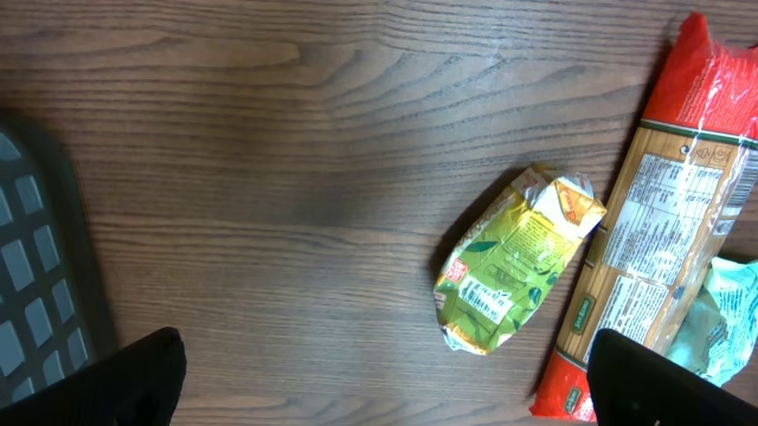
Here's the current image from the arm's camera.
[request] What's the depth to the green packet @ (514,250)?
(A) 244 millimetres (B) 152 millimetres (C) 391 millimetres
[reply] (A) 244 millimetres
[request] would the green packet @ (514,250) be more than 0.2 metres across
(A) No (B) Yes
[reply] (A) No
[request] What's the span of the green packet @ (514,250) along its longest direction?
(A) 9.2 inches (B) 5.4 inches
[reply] (B) 5.4 inches
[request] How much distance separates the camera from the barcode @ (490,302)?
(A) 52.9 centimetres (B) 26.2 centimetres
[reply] (B) 26.2 centimetres
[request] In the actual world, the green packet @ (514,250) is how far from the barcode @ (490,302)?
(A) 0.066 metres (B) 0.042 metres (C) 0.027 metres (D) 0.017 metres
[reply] (B) 0.042 metres
